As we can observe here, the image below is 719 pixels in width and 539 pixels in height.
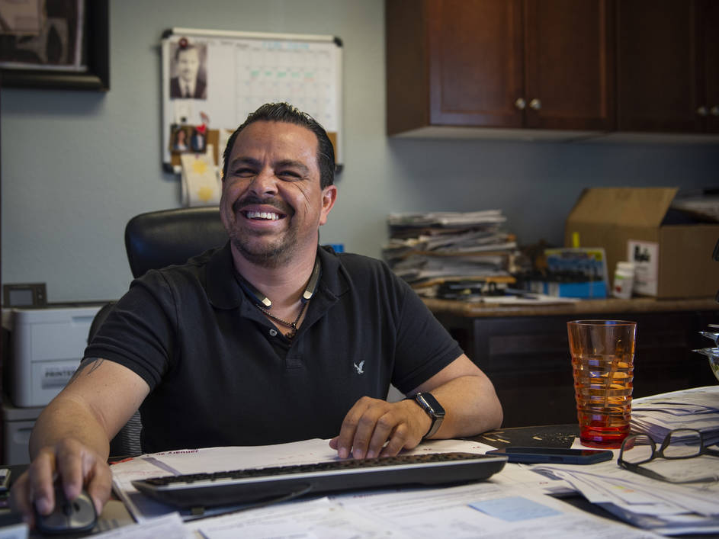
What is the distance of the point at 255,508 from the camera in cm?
82

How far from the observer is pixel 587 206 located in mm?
3189

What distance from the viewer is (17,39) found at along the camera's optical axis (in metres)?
2.60

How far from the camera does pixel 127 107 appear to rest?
2.76 m

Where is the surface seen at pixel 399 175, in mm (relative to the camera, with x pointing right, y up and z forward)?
(158, 374, 3077)

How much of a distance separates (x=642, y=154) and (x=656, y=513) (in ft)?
9.47

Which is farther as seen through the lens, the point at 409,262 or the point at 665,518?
the point at 409,262

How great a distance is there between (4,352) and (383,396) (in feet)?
5.03

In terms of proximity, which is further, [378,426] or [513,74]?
[513,74]

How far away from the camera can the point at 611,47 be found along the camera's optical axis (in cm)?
295

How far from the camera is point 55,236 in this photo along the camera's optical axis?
8.88ft

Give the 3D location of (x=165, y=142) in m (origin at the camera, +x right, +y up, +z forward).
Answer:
(-0.70, 0.46, 2.79)

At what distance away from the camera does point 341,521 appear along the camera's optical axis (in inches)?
30.6

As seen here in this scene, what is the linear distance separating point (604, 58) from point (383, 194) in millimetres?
988

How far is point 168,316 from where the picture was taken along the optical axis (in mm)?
1338

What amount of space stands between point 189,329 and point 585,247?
214 centimetres

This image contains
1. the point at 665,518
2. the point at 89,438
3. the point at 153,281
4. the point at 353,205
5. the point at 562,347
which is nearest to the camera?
the point at 665,518

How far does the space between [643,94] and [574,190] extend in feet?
1.64

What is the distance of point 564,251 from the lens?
2944mm

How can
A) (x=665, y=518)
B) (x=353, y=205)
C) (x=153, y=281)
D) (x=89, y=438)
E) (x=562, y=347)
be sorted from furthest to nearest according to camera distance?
1. (x=353, y=205)
2. (x=562, y=347)
3. (x=153, y=281)
4. (x=89, y=438)
5. (x=665, y=518)

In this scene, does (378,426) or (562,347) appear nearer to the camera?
(378,426)

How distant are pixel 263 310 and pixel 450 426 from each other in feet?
1.40

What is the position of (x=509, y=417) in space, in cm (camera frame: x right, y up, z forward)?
(48, -48, 248)
